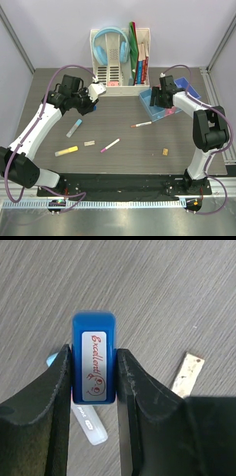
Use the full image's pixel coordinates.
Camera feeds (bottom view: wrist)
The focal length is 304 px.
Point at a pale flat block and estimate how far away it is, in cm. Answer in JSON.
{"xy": [187, 374], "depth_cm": 33.0}
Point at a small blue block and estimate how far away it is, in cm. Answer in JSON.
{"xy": [93, 329], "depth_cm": 12.7}
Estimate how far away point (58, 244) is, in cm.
34.5
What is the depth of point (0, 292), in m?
0.364
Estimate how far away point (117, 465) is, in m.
0.368
